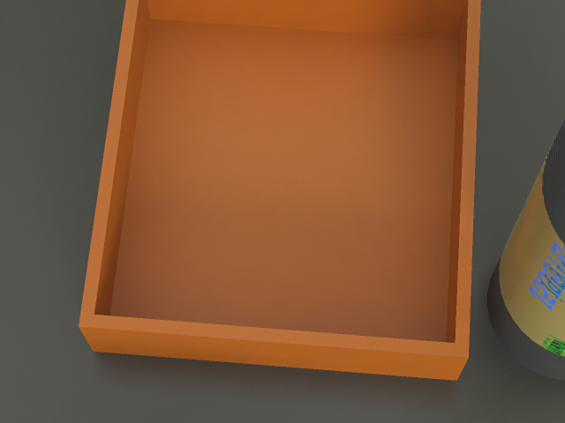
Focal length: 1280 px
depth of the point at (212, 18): 27 inches
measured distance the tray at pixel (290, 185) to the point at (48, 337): 6 inches
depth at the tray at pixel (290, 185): 25 inches
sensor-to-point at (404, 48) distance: 26 inches
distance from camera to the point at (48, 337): 24 inches
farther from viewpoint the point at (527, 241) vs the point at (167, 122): the point at (167, 122)
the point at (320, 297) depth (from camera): 25 inches
